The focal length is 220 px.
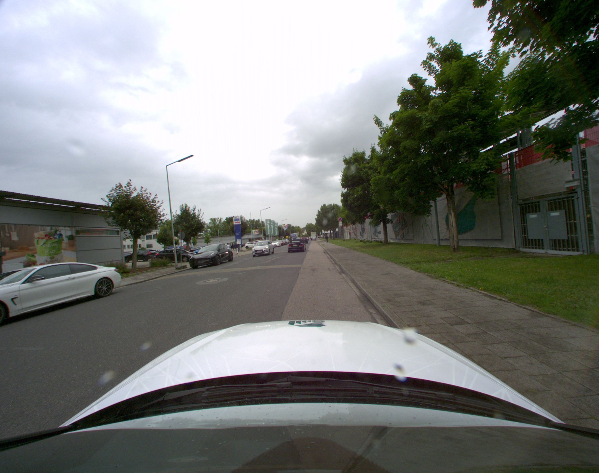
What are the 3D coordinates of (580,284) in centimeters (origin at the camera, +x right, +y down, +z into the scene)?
(511, 89, 413)

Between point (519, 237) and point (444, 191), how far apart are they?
11.3ft

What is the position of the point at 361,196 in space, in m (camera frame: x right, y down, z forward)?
(4.70, -3.14, 18.30)

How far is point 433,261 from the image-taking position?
8.72 metres

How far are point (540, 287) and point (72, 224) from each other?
23.7 meters

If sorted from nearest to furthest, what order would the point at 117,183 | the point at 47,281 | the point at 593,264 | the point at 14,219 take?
1. the point at 593,264
2. the point at 47,281
3. the point at 14,219
4. the point at 117,183

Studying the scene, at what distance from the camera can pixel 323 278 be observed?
805 centimetres

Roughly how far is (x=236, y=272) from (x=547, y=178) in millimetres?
12921

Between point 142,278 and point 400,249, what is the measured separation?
15.6 m

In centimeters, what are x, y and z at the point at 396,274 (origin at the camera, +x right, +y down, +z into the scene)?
(299, 126, 722)

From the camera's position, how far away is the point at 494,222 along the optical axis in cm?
1074

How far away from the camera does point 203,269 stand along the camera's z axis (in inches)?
548

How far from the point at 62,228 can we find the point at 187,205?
12.6m

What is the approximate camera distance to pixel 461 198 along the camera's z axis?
42.2 feet

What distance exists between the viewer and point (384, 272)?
7.84 m

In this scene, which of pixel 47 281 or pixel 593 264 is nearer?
pixel 593 264

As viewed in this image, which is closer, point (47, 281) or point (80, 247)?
point (47, 281)

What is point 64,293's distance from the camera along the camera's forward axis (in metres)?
6.61

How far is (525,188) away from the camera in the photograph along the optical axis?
29.6ft

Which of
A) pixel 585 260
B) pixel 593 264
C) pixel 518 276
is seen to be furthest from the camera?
pixel 585 260

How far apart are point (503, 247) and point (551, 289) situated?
745cm

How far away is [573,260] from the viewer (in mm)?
6092

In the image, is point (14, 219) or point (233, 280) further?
point (14, 219)
